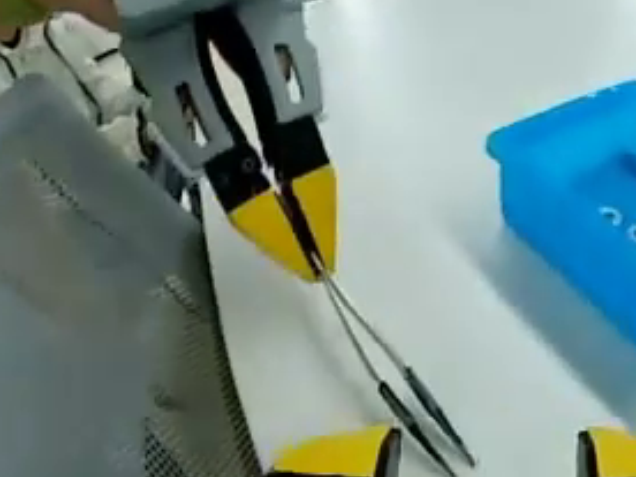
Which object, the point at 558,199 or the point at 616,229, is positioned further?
the point at 558,199

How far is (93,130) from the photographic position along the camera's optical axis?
280 mm

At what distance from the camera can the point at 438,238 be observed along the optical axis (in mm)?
261

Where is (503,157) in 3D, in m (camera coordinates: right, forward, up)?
(0.087, 0.215, 0.038)

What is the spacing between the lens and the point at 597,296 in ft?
0.623

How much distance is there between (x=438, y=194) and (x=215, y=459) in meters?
0.197

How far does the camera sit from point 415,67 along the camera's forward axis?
43.1 centimetres

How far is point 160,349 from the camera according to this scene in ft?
0.827

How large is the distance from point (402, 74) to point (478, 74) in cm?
7.2

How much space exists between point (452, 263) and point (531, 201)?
0.053 metres

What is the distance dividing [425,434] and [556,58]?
0.365m

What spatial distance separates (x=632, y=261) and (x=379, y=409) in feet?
0.394

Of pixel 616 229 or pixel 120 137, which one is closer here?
pixel 616 229

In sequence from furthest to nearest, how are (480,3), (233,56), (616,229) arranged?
(480,3) → (233,56) → (616,229)

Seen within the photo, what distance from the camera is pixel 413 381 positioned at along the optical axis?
0.188m

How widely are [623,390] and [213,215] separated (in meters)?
0.271

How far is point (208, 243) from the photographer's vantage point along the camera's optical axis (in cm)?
31.4

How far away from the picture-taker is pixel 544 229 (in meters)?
0.213

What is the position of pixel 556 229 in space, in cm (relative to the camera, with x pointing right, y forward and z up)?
(10.7, 20.1, 0.3)

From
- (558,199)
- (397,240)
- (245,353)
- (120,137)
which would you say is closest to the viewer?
(558,199)

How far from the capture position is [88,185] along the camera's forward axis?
27.0cm

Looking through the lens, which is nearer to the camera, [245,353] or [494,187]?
[245,353]

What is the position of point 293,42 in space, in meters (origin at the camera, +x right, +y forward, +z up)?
(-0.014, 0.200, 0.083)
